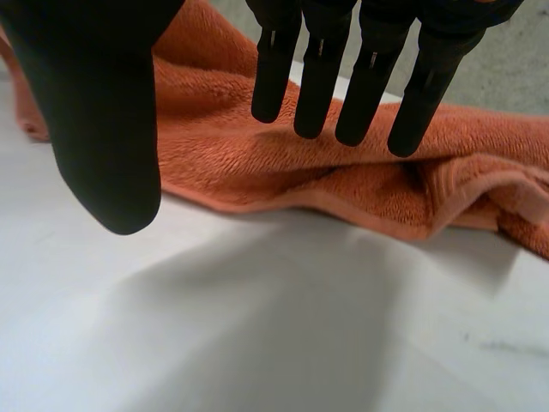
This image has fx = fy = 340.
<question>Looking at this photo, what's the depth of the towel at (343, 172)? (in centimetres) A rough figure will do.</question>
<answer>20 centimeters.</answer>
<question>Kindly provide the distance between the point at (144, 239) and the towel at (343, 172). (in centimetres) A rough figure will do.</question>
<answer>11 centimeters.</answer>
<question>Quick one: depth of the point at (358, 374)? (in centimetres) A rough figure will do.</question>
<answer>12 centimeters.</answer>
<question>please estimate depth for the point at (421, 215)
(in centimetres) A rough figure will do.</question>
<answer>20 centimeters.</answer>
